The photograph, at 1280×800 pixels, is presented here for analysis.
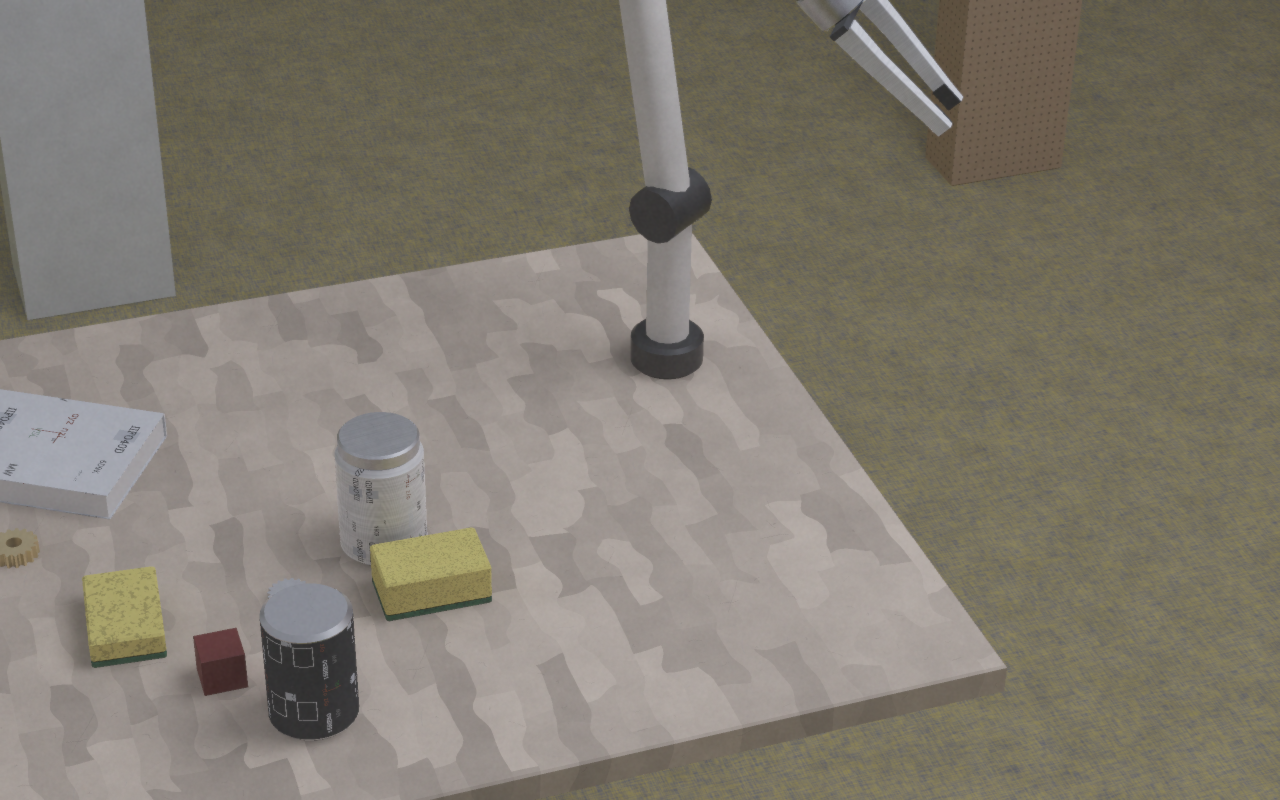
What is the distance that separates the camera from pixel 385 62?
462.6 cm

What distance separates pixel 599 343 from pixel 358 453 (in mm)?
435

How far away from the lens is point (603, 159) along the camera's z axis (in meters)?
4.324

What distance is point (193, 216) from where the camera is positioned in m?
4.139

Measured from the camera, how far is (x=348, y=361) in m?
2.454

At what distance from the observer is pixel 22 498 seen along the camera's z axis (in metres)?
2.244

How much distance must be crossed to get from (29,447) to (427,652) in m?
0.463

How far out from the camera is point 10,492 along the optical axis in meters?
2.244

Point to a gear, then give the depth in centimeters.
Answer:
(18, 548), 217.4 centimeters

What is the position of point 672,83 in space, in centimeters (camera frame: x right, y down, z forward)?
(3.0, -29.5, 229.0)

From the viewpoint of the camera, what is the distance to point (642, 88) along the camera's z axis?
89.94 inches

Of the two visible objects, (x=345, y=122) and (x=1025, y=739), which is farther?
(x=345, y=122)

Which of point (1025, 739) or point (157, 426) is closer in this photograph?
point (157, 426)

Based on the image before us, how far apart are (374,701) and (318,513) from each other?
268mm

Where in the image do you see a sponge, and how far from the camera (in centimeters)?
(123, 617), 207.6 centimeters

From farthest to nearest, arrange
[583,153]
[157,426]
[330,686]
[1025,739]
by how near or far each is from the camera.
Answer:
[583,153], [1025,739], [157,426], [330,686]

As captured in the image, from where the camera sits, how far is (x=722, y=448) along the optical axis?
7.673 feet

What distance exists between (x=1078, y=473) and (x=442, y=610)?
64.84 inches

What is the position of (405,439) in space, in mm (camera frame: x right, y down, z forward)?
(-204, 34, 2134)
